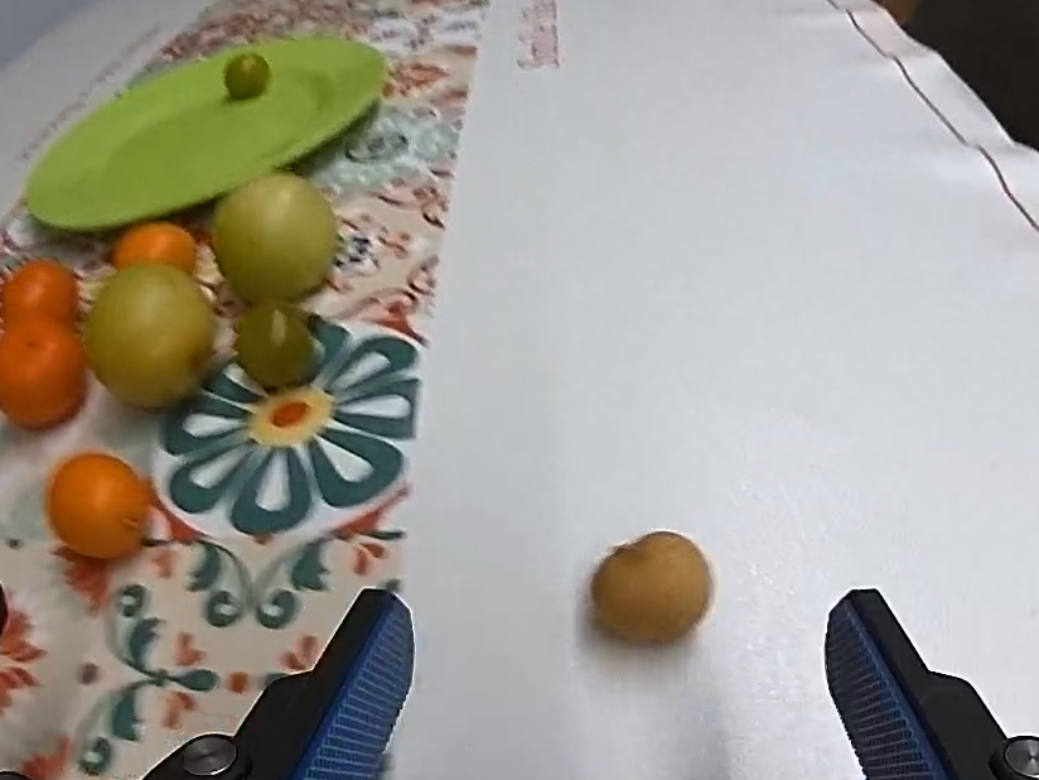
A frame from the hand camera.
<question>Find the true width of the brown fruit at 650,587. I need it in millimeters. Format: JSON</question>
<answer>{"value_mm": 29}</answer>
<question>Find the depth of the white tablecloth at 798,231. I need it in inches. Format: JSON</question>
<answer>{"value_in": 11.9}</answer>
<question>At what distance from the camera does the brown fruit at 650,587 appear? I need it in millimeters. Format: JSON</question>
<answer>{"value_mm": 169}</answer>
